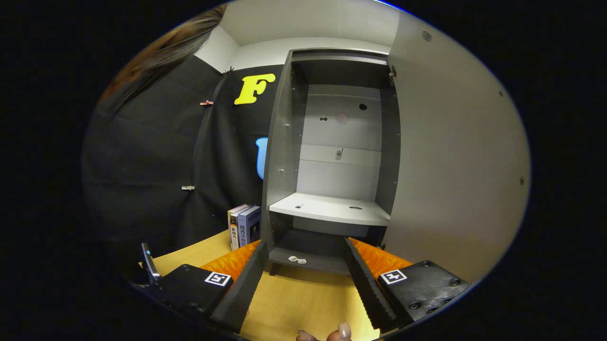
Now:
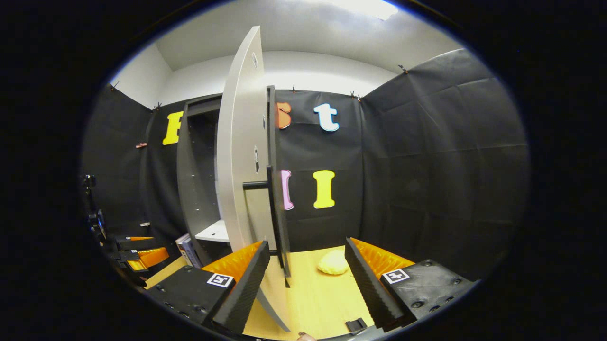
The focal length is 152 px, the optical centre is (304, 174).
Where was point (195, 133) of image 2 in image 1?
[294, 82]
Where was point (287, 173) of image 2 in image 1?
hidden
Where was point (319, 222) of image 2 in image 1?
hidden
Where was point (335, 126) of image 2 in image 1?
hidden
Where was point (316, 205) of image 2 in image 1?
hidden
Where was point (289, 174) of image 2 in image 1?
hidden
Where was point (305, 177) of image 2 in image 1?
hidden
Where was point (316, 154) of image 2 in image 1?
hidden
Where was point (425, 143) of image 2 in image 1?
out of view
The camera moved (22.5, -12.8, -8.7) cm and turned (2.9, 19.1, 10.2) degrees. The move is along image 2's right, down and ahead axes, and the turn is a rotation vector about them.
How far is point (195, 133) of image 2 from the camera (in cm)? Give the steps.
In image 1: (294, 82)
Lens distortion: too large to triangulate
Depth by eye ≈ 50.8 cm
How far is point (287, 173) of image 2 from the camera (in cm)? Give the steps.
In image 1: hidden, so can't triangulate
Depth by eye ≈ 99.2 cm
